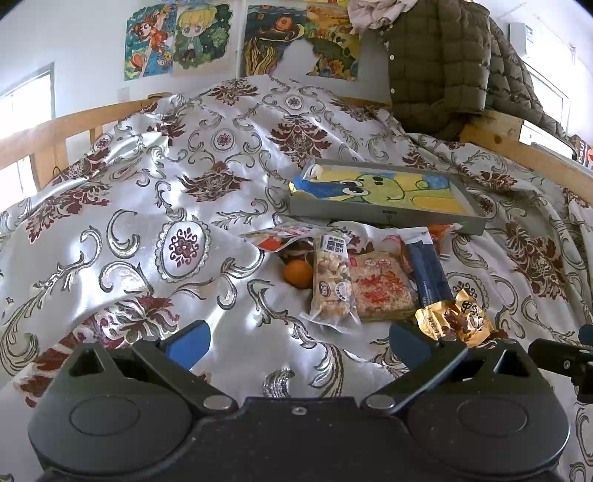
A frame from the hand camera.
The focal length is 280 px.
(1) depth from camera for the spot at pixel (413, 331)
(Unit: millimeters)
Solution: That's 113 mm.
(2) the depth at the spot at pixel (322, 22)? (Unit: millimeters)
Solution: 912 mm, roughly.
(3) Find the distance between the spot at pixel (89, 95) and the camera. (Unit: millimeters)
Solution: About 895 mm.
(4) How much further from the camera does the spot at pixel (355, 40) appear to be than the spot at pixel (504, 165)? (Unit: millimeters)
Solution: About 433 mm further away.
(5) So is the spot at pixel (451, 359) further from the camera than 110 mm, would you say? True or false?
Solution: False
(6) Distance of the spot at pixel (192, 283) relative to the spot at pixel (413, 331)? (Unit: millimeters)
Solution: ~227 mm
